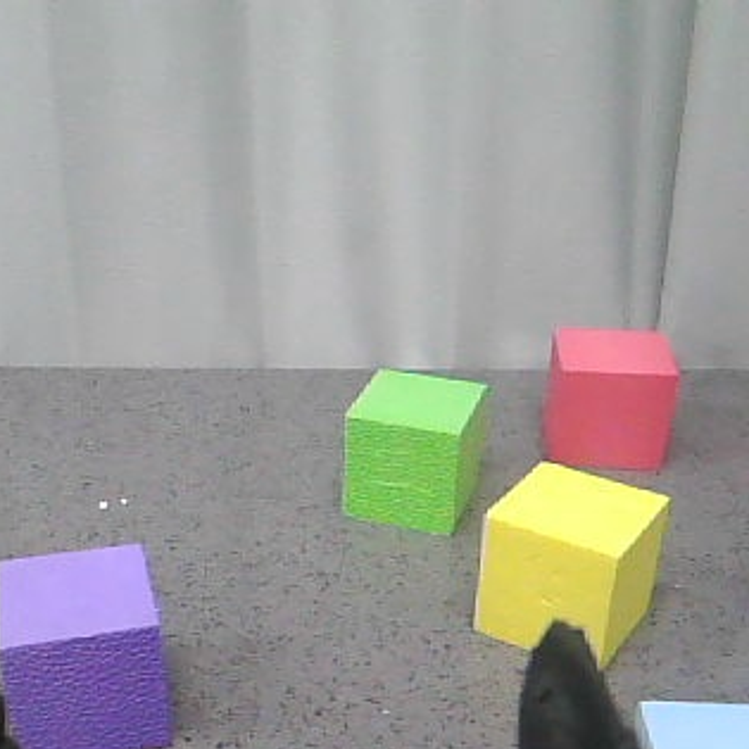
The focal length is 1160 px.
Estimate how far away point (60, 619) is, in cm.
44.1
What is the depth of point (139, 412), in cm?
73.0
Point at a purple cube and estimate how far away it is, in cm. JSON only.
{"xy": [82, 628], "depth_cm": 43.5}
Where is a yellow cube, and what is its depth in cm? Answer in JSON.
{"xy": [571, 540], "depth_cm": 48.2}
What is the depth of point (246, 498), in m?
0.637
